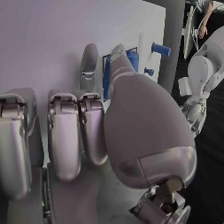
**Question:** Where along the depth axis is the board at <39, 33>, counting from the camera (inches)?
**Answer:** 3.2

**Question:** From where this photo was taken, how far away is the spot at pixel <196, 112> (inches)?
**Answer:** 13.4

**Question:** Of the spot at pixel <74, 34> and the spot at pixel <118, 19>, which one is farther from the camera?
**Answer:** spot at pixel <118, 19>

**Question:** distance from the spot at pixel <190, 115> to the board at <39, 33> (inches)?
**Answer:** 16.8

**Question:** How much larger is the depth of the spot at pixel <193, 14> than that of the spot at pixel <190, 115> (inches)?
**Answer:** 26.5

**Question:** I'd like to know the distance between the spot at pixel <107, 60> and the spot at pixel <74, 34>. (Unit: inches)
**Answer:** 2.2

